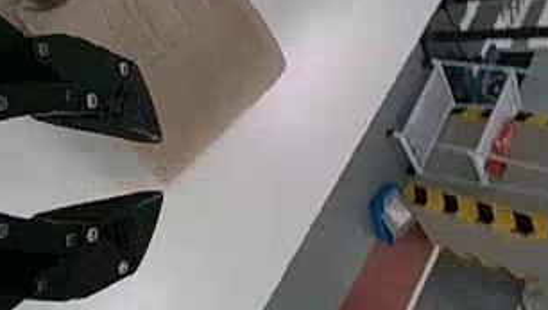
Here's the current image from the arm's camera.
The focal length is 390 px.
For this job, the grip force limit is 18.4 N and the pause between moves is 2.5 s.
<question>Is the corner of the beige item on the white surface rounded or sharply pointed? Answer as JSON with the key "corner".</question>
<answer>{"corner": "rounded"}</answer>
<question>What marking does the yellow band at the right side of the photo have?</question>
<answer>It has black blocks spaced along it.</answer>
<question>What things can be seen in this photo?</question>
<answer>In view are two black gripper fingers, a beige cloth-like item on a white surface, a pale metal frame, a blue object with a pale patch, a red item and some hazard tape.</answer>
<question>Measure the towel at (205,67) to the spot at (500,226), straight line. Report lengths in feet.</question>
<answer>6.7 feet</answer>
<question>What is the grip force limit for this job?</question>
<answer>The grip force limit is 18.4 N.</answer>
